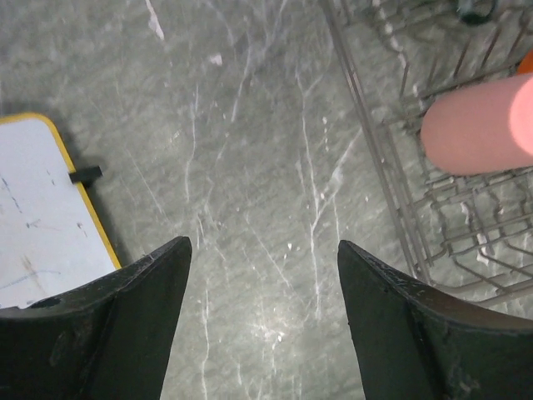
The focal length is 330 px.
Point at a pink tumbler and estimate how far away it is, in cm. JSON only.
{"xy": [476, 131], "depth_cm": 24.9}
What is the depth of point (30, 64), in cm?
37.0
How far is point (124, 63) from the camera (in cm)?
36.4
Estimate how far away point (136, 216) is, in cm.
38.0
